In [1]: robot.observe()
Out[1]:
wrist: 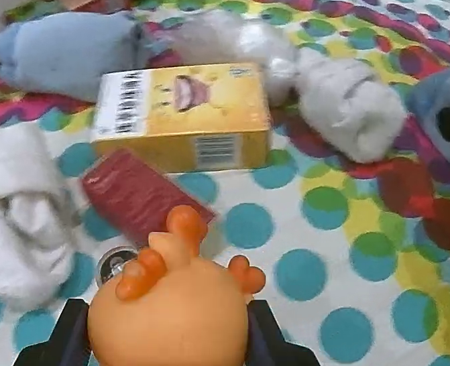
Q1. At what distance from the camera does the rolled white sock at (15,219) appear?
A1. 15.7 cm

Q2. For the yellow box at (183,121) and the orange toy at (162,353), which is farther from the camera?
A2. The yellow box

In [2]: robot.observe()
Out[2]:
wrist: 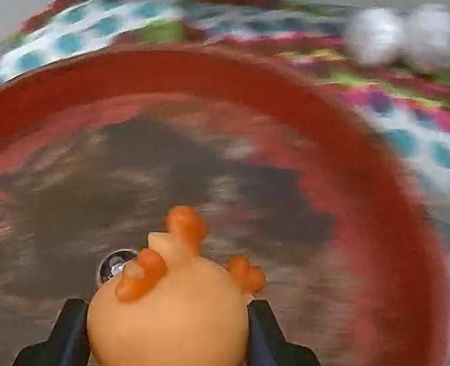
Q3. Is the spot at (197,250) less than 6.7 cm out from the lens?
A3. No

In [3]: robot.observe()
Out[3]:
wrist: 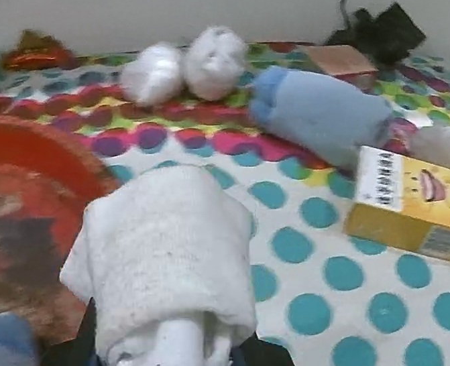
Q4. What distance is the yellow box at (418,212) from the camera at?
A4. 21.6 cm

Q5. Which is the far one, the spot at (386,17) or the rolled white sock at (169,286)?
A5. The spot at (386,17)

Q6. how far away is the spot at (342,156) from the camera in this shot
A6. 26.8 cm

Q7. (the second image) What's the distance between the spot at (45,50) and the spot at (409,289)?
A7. 30.9 cm

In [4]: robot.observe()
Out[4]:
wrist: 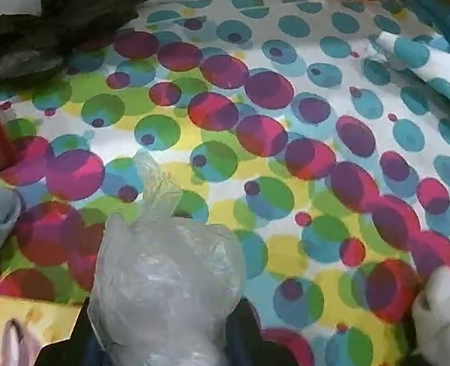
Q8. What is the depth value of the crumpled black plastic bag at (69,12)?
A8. 22.2 cm

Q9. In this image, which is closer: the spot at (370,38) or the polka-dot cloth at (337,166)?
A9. The polka-dot cloth at (337,166)

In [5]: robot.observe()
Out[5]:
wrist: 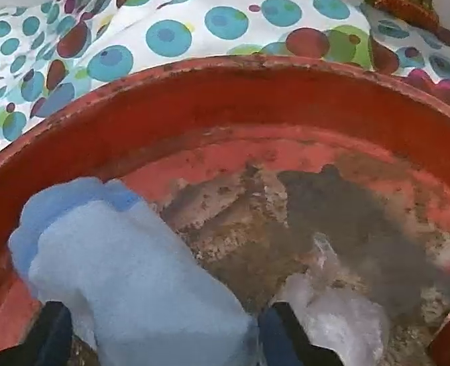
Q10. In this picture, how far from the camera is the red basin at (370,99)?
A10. 19.5 cm

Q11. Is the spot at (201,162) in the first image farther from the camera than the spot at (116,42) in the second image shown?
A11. No

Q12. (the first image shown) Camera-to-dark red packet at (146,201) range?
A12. 16.8 cm

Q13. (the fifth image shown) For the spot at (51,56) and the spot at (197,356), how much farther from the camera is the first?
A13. 17.6 cm

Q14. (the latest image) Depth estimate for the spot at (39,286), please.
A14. 12.7 cm

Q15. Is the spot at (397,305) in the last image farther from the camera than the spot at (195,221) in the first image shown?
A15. Yes

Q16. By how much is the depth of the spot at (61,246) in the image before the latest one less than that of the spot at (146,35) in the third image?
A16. 21.6 cm

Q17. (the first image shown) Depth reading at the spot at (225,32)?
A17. 22.0 cm

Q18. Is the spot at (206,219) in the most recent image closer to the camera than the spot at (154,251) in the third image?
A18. No

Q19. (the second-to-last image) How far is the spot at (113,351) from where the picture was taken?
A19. 9.3 cm

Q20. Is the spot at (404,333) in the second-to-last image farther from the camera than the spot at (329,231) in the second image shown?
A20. No

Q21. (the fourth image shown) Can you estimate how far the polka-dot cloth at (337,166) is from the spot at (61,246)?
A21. 14.7 cm

